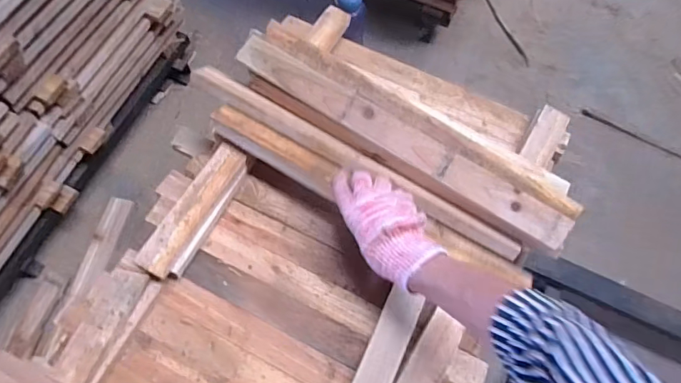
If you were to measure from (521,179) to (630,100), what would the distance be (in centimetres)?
155.4

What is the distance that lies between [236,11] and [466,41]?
0.869 meters

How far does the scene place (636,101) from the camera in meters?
1.872

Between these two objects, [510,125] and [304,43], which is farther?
[510,125]

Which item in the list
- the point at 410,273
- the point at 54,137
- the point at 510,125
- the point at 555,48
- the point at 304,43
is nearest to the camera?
the point at 410,273

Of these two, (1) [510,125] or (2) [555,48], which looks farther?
(2) [555,48]

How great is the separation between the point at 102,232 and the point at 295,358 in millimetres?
882

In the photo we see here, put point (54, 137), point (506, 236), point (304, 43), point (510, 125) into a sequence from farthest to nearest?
point (54, 137) > point (510, 125) > point (304, 43) > point (506, 236)

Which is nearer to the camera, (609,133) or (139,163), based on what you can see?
(139,163)

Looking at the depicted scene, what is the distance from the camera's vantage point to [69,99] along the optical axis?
1081 millimetres

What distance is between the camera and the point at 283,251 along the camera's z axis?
674mm

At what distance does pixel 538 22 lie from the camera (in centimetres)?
191.5

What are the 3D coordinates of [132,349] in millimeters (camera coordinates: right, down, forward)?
(-271, 206, 606)

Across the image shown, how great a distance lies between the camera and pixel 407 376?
572 millimetres

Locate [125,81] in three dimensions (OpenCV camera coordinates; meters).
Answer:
(-0.577, -0.295, 1.245)

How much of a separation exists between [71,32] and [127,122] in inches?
14.98

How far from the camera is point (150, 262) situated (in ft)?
2.000

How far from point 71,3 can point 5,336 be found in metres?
0.819

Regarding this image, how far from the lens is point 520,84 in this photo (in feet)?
5.817

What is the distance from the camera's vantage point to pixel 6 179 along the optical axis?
0.984m

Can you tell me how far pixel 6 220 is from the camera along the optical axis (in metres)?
1.037

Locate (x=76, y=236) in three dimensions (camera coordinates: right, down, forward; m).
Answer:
(-0.739, 0.125, 1.301)

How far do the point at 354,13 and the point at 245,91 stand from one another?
0.881 meters
